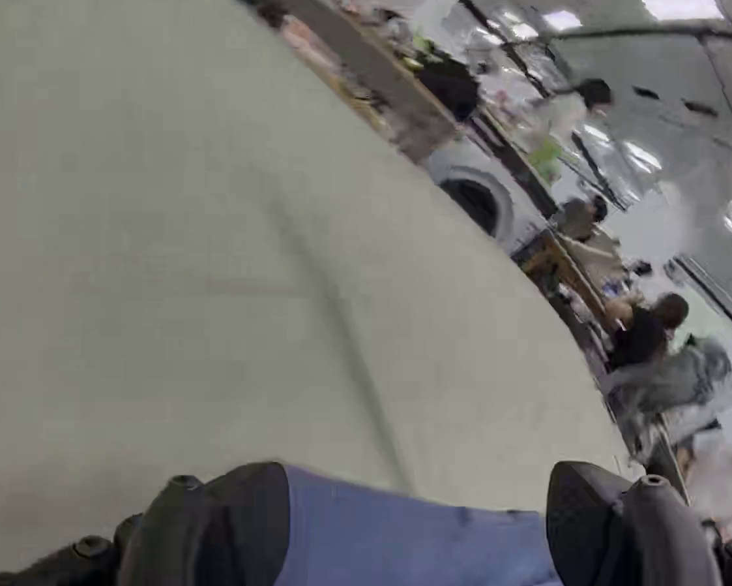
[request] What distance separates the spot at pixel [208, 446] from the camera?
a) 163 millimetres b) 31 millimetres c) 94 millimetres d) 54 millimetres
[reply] a
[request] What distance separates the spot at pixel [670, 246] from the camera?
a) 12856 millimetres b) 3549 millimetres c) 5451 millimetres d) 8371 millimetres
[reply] c
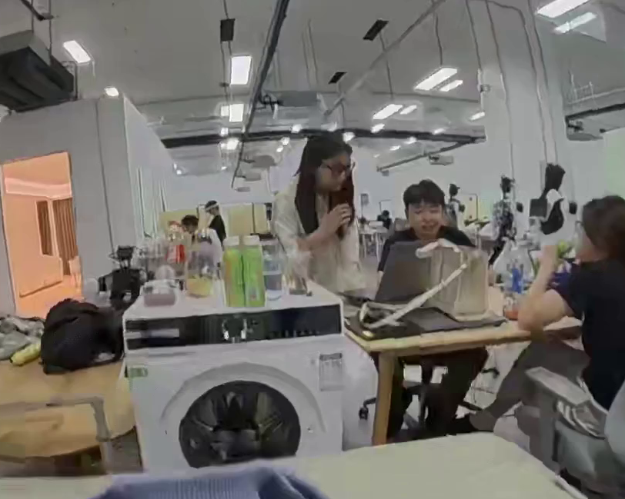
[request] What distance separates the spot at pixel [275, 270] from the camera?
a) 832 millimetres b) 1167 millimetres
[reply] b
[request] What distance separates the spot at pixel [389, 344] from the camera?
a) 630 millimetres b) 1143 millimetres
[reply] b
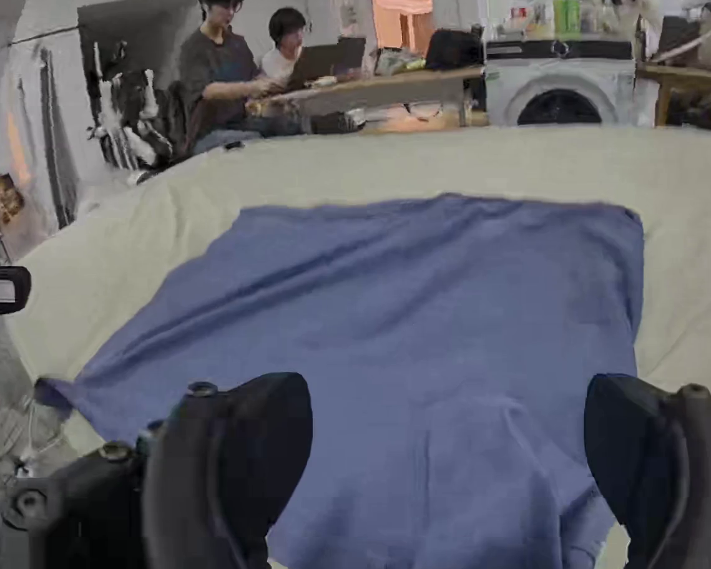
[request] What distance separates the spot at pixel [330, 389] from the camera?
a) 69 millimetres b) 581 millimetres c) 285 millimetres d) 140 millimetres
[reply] c
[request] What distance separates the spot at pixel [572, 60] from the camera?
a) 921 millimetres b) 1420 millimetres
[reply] a
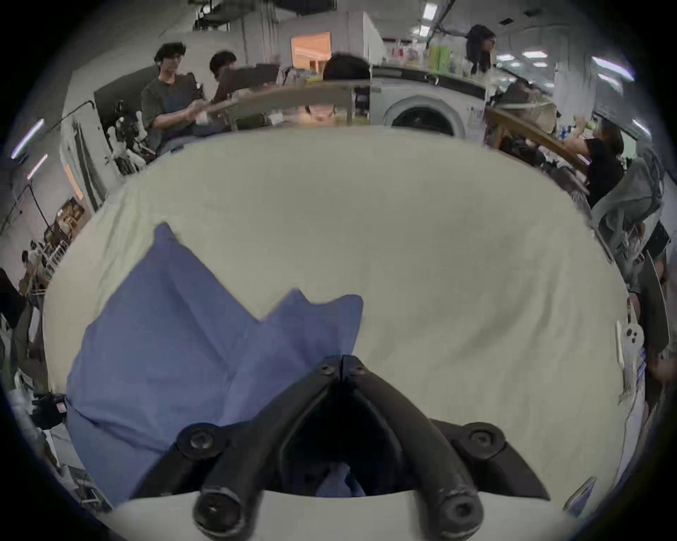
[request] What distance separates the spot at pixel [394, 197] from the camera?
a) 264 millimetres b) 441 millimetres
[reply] a
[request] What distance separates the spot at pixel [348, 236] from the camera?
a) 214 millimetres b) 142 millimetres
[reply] a
